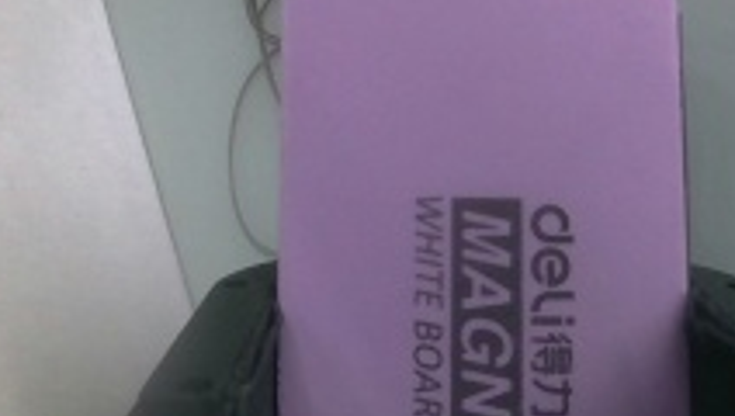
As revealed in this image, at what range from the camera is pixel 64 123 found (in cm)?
20.7

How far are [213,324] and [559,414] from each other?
0.040 m

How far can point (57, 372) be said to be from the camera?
0.167 meters

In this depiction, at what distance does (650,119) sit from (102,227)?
146 millimetres

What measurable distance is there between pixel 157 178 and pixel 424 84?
0.134 metres

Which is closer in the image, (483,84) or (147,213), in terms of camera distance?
(483,84)

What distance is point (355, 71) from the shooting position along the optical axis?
8.6cm

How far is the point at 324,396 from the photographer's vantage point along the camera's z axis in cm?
8.3

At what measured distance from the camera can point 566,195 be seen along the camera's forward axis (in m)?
0.085

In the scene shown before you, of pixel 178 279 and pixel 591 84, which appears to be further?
pixel 178 279

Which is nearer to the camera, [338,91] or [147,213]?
[338,91]

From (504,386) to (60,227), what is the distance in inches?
5.52

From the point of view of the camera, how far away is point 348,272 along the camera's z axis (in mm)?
84

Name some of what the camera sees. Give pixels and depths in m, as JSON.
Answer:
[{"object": "eraser", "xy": [480, 289], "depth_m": 0.084}]

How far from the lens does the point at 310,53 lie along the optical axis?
88 mm

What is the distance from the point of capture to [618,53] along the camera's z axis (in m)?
0.089

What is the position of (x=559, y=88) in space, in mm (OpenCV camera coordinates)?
(22, -14, 87)

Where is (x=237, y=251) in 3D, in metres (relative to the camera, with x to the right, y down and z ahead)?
(-0.030, 0.010, 0.178)
